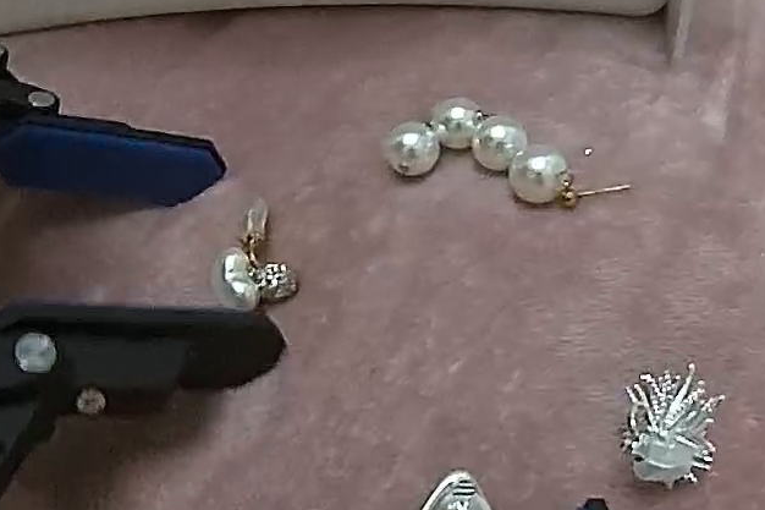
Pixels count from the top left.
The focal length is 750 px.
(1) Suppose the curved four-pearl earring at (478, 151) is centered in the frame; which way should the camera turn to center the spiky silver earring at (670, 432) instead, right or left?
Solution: Right
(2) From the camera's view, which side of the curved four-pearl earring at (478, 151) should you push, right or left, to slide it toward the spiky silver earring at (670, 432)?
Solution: Left
